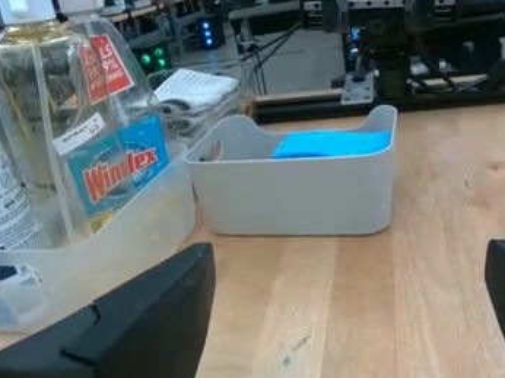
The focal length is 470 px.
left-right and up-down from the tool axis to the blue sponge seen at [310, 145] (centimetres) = left: 0.5 / down: 7.0
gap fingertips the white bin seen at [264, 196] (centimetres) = 32.0
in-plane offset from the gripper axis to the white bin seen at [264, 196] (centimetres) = left: 4.6 / down: 10.9
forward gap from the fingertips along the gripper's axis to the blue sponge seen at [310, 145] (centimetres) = 32.7
